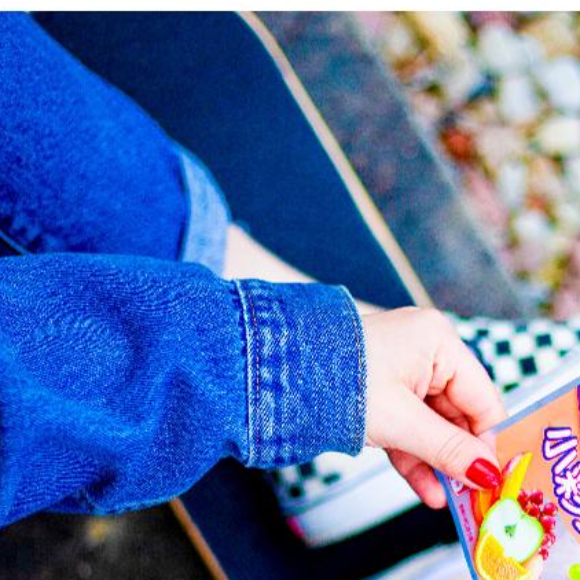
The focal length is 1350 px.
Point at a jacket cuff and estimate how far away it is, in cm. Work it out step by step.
Position in the image: (301, 371)
Opposite edges: (297, 283), (307, 461)
Size in pixels = √((307 - 297)² + (461 - 283)²) = 178 px
True size ≈ 8.2 cm
Depth = focal length · true size / size in pixels = 1350 · 8.2 / 178 = 62.2 cm
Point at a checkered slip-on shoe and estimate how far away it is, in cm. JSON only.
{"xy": [513, 371], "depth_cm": 84.6}
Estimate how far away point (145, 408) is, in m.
0.594
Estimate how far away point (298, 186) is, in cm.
89.0
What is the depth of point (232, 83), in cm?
89.0
